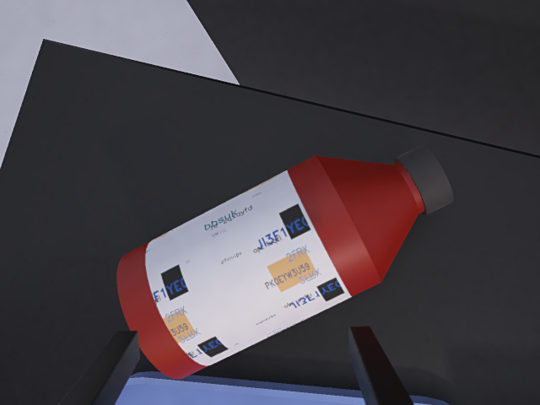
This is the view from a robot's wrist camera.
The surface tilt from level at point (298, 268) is 20°.
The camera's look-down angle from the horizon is 79°.
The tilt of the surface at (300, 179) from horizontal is 43°.
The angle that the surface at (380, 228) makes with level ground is 42°.
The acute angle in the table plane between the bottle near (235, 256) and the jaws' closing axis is 25°.
